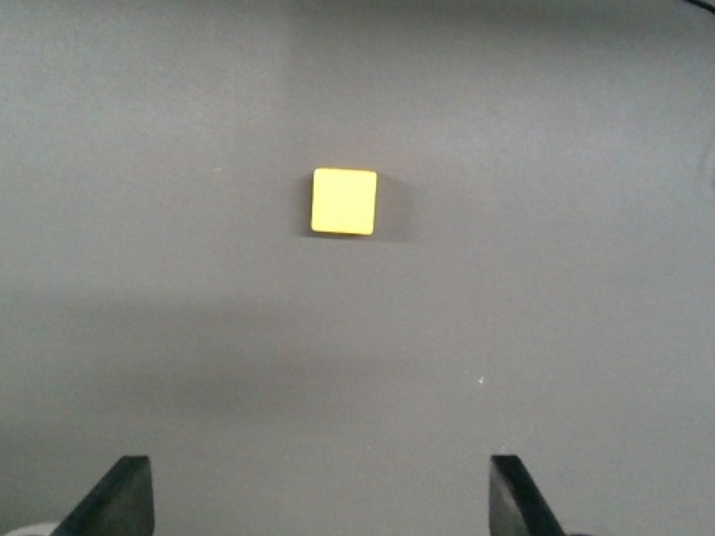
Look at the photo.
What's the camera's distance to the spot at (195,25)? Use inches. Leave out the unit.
19.4
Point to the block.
(347,201)
